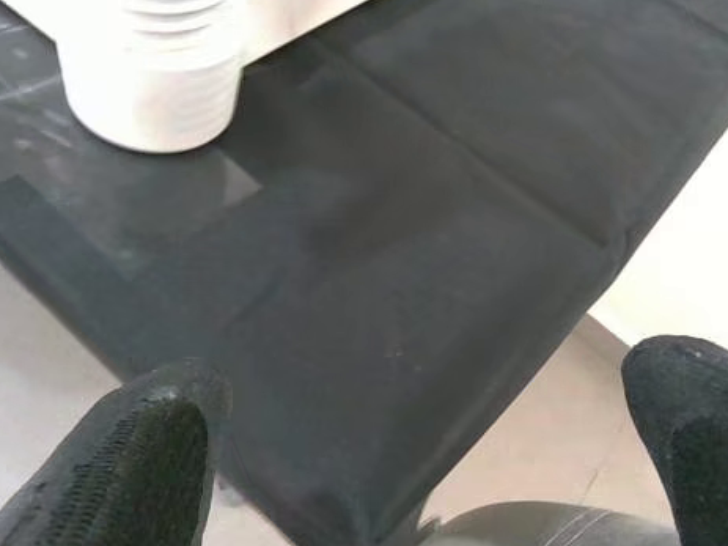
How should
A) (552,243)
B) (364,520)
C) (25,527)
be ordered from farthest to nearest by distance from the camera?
(552,243) → (364,520) → (25,527)

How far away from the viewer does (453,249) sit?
0.258 meters

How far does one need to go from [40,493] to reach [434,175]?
0.231 m

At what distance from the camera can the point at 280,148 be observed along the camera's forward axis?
0.872 feet

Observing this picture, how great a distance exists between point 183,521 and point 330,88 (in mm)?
243

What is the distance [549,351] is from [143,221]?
0.159m

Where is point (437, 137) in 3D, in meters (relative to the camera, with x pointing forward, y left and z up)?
(0.293, -0.034, 0.061)

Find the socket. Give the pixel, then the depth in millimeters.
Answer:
[165,62], 208 millimeters

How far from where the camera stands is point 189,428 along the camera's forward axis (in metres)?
0.083

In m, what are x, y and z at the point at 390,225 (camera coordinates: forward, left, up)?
(0.258, -0.011, 0.019)

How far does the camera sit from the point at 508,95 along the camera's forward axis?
0.322 meters

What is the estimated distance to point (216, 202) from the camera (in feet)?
0.782

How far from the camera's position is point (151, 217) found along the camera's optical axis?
0.229 metres

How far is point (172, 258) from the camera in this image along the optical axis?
0.743 ft

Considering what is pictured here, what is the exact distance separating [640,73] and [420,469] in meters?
0.272

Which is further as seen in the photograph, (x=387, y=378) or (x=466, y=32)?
(x=466, y=32)

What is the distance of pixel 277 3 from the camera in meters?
0.267

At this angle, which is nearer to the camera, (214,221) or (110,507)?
(110,507)
